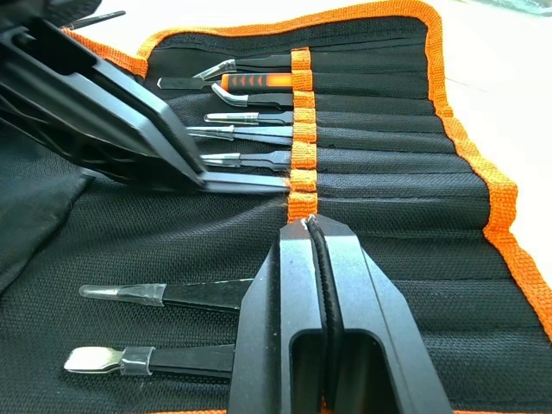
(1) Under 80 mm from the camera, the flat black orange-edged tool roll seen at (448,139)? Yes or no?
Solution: no
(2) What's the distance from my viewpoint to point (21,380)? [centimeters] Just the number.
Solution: 9.3
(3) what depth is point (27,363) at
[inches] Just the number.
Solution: 3.8
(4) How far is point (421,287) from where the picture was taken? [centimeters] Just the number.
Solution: 10.1
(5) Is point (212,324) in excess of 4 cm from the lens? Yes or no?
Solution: yes
